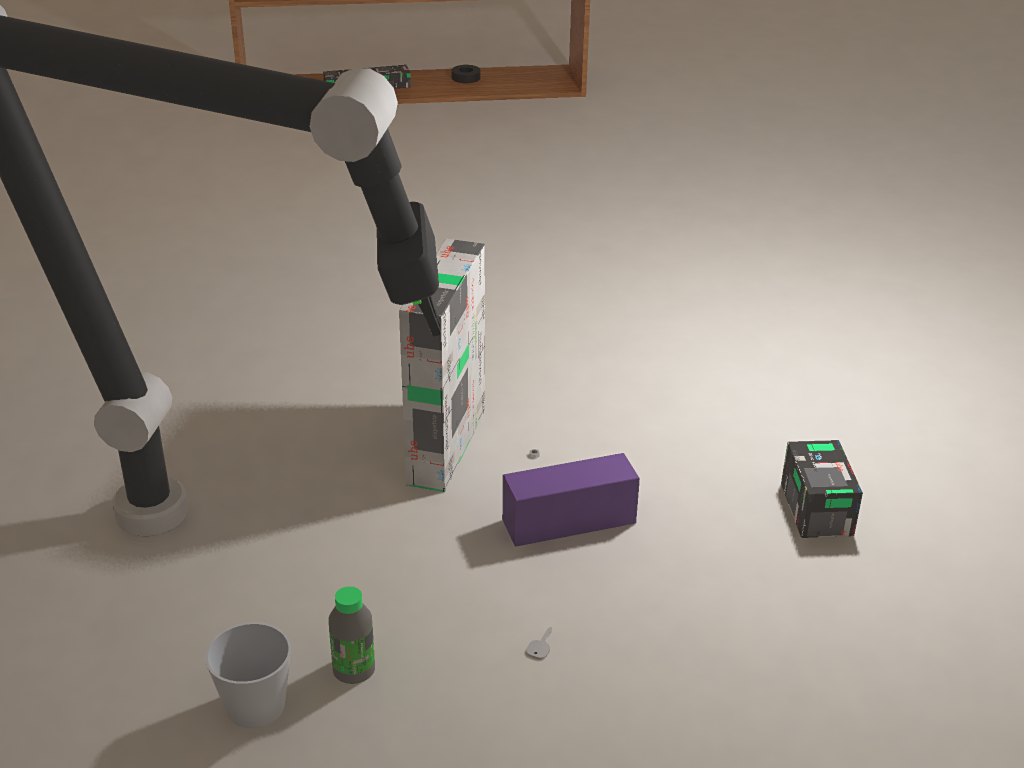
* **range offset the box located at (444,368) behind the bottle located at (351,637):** 0.23 m
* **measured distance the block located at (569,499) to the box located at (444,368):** 0.23 m
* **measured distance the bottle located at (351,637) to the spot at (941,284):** 1.30 m
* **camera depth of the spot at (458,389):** 1.80 m
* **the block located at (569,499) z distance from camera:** 1.71 m
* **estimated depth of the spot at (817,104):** 2.96 m
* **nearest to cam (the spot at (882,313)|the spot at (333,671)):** the spot at (333,671)
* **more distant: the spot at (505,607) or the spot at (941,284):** the spot at (941,284)
